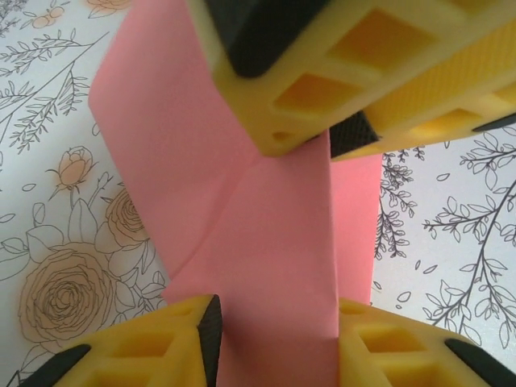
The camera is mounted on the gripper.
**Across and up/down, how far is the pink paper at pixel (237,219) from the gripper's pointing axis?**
Left 0.9 cm, then up 2.5 cm.

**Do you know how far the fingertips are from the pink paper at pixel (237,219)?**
Around 2.8 cm.

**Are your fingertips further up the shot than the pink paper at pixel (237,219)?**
No.

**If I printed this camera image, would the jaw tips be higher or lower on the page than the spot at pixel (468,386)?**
Higher.

